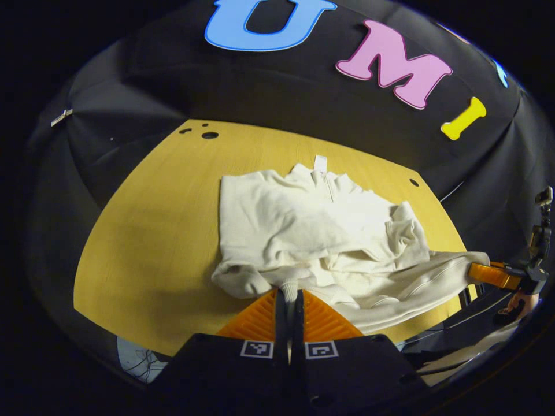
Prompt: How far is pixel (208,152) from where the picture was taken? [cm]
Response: Looks like 47.0 cm.

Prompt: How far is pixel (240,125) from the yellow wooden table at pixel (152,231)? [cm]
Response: ~51.7 cm

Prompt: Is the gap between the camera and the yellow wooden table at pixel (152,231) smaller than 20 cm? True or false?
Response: false

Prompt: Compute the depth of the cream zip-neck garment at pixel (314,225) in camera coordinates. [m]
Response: 0.316 m or so.

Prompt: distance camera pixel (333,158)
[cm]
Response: It's roughly 57.5 cm from the lens.

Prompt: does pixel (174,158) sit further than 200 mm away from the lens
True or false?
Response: true

